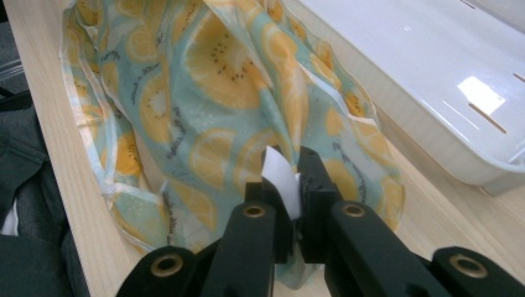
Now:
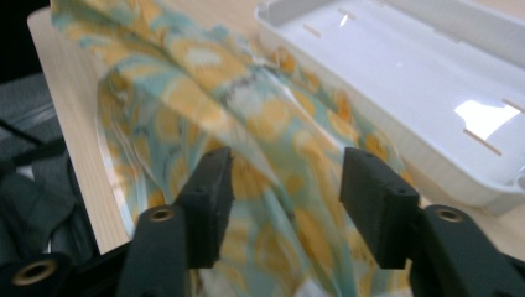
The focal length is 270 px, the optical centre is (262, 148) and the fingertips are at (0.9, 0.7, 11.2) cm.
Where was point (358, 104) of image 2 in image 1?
[346, 62]
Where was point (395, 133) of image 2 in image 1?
[397, 100]
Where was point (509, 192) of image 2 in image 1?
[515, 171]
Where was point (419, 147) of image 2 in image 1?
[422, 118]
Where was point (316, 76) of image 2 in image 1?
[302, 25]
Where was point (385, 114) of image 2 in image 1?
[388, 79]
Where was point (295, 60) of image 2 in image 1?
[283, 6]
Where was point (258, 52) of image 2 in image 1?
out of view
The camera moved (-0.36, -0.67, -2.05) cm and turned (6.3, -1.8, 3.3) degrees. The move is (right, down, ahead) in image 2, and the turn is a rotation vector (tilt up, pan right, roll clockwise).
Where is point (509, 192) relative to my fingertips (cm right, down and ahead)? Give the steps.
Match in image 1: (515, 171)
Lens distortion: small
Without the rotation = (515, 171) rotated by (-6.3, 1.8, -3.3) degrees = (537, 187)
Shift in x = 537 - 509 = 28 px
Pixels from centre = 537 - 262 = 275 px
Depth = (focal length × move right - pixels from centre × move ahead) / shift = (270 × (-0.36) - 275 × (-2.05)) / 28 = (-97.2 - (-563.75)) / 28 = 466.55 / 28 = 16.7 cm
Right of the camera ≈ 15.5 cm
Down from the camera ≈ 2.8 cm
From the fingertips = (right, down, depth) - fingertips = (15.5, 2.8, 16.7) - (0.9, 0.7, 11.2) = (14.6, 2.1, 5.5) cm
Between the fingers? no
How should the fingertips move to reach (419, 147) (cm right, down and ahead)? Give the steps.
Match in image 1: (422, 118)
Lens distortion: small
Without the rotation = (422, 118) rotated by (-6.3, 1.8, -3.3) degrees = (431, 138)
Shift in x = 431 - 419 = 12 px
Pixels from centre = 431 - 262 = 169 px
Depth = (focal length × move right - pixels from centre × move ahead) / shift = (270 × (-0.36) - 169 × (-2.05)) / 12 = (-97.2 - (-346.45)) / 12 = 249.25 / 12 = 20.8 cm
Right of the camera = (x - centre x) × depth / focal length = (419 - 262) × 20.8 / 270 = 12.1 cm
Down from the camera = (y - centre y) × depth / focal length = (147 - 148) × 20.8 / 270 = -0.1 cm
From the fingertips = (right, down, depth) - fingertips = (12.1, -0.1, 20.8) - (0.9, 0.7, 11.2) = (11.2, -0.8, 9.6) cm
Between the fingers? no
